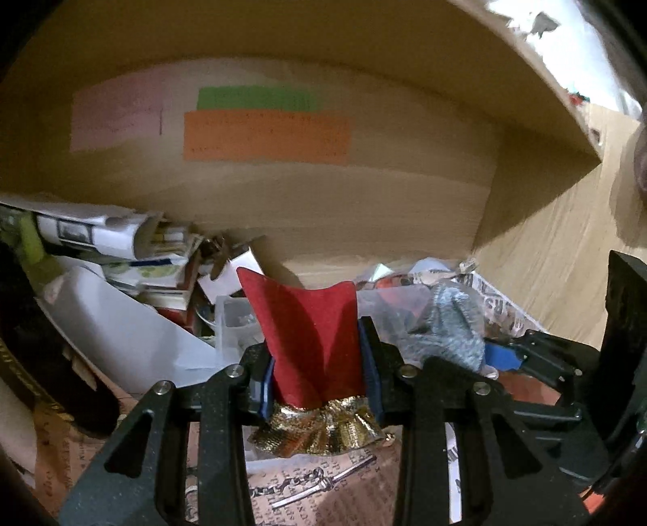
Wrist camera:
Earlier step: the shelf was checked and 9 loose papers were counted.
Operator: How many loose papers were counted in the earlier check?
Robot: 9 loose papers
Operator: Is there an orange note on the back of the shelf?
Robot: Yes, there is.
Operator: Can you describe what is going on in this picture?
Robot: A black two-jawed gripper is reaching into a cluttered wooden shelf and has a small cloth item between its jaws. Papers, a clear plastic container and a chain lie around it. Sticky notes are stuck to the wood at the back.
Operator: The white sheet at pixel 121,324 is how far from the camera?
Robot: 166 mm
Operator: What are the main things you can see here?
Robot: A black gripper, a red and gold cloth item, a clear plastic container, papers, a metal chain, sticky notes and a wooden shelf.
Operator: How far does the spot at pixel 206,113 lie from the point of view of this shot?
Robot: 226 mm
